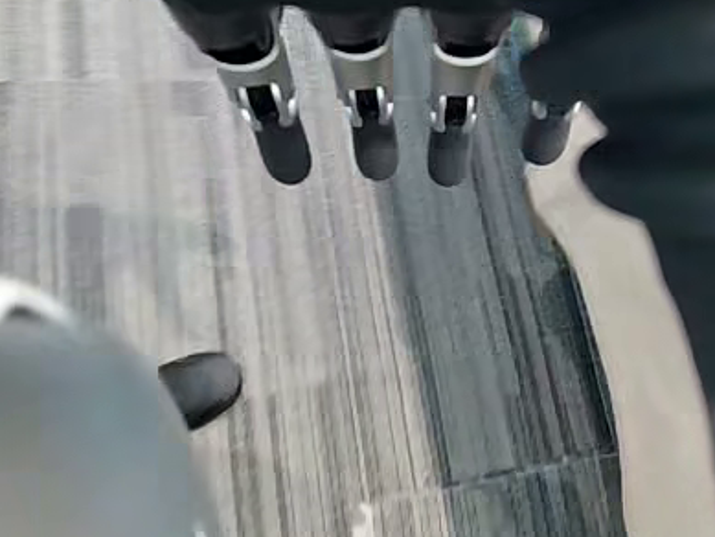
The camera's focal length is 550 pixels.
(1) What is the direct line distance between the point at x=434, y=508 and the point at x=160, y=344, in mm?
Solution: The segment joining the point at x=434, y=508 and the point at x=160, y=344 has a length of 302 mm.
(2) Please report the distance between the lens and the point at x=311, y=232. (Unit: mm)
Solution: Looking through the camera, the point at x=311, y=232 is about 595 mm away.
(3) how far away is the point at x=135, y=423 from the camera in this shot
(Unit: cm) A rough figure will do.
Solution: The point at x=135, y=423 appears at a camera distance of 16 cm.
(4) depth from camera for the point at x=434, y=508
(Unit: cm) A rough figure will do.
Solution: The camera is separated from the point at x=434, y=508 by 55 cm.
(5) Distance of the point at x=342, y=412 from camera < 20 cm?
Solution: Nope
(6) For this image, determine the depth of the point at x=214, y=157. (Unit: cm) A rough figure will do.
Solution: The point at x=214, y=157 has a depth from the camera of 60 cm.
